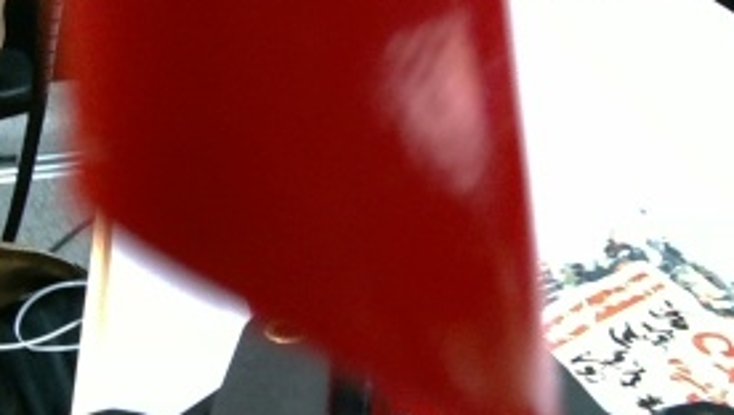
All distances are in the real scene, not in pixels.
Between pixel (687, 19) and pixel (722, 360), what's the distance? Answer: 15.2 in.
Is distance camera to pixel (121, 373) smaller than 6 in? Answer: No.
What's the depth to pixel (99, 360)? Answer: 10.4 in.
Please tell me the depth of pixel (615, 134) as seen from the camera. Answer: 16.3 in.
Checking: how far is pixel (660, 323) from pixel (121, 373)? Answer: 9.8 in.
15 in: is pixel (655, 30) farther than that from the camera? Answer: Yes.
